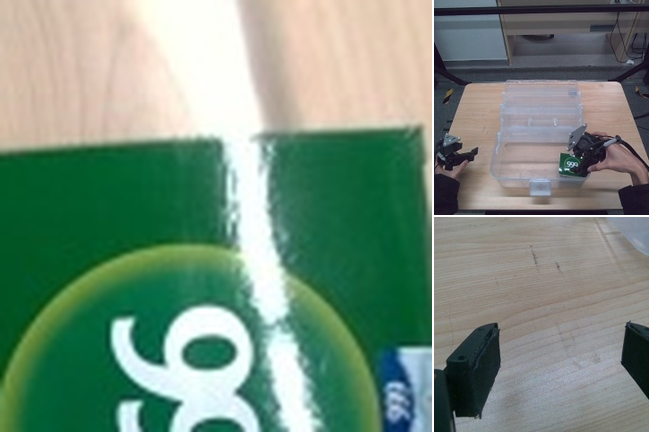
What's the spatial distance between the spot at pixel [238, 287] and the spot at pixel [265, 380]?
a) 3.3 cm
b) 1.9 cm
b)
Depth of the spot at pixel [265, 380] from the viewer?
a) 13.0 cm
b) 20.9 cm
a)
Depth of the spot at pixel [29, 291] from the viewer?
a) 7.3 cm
b) 11.3 cm
c) 3.1 cm
d) 4.8 cm
b)
What's the depth to the spot at pixel [126, 78]?
a) 11.1 cm
b) 23.1 cm
c) 48.1 cm
b)
For this image, determine the depth of the spot at pixel [158, 389].
a) 8.7 cm
b) 12.8 cm
b)
Report the depth value at the spot at pixel [234, 309].
a) 4.0 cm
b) 8.3 cm
c) 5.8 cm
d) 12.0 cm
d)
Is the spot at pixel [60, 283] nearer than 8 cm to the camera or not?
a) No
b) Yes
a)
